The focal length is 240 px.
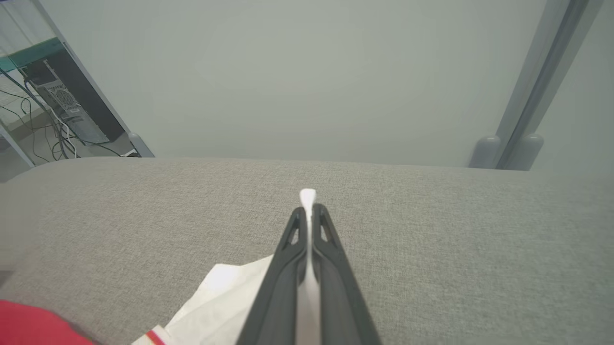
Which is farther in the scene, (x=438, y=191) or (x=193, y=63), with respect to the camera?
(x=193, y=63)

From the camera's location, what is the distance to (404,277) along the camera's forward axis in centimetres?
16.5

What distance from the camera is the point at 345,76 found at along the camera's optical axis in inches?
17.11

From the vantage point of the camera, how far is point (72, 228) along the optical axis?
24.3 centimetres

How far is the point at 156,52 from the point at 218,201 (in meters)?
0.427

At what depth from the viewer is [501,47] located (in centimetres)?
33.7

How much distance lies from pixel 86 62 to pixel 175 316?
0.679 metres

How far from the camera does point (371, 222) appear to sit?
204 millimetres

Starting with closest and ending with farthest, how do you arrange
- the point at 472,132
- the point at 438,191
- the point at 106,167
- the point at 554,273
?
the point at 554,273 < the point at 438,191 < the point at 106,167 < the point at 472,132

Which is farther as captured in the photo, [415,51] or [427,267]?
[415,51]

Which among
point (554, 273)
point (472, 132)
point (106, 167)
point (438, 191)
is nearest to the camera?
point (554, 273)

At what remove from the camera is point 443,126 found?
45.1cm

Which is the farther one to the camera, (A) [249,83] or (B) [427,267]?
(A) [249,83]

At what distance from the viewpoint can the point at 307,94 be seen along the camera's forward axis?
47.6cm

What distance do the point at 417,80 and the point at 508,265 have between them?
1.090ft

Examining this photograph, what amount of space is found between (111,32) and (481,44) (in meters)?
0.681

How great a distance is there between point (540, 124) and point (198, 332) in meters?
0.560

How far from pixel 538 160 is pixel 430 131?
0.211m

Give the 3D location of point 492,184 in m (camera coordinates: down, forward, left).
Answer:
(0.012, 0.226, -0.180)

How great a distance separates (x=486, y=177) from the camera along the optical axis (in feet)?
0.768

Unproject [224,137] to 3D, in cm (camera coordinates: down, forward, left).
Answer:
(-8.7, 61.4, 21.1)

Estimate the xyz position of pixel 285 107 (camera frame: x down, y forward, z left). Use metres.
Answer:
(-0.138, 0.510, 0.045)

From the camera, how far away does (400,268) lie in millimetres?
170
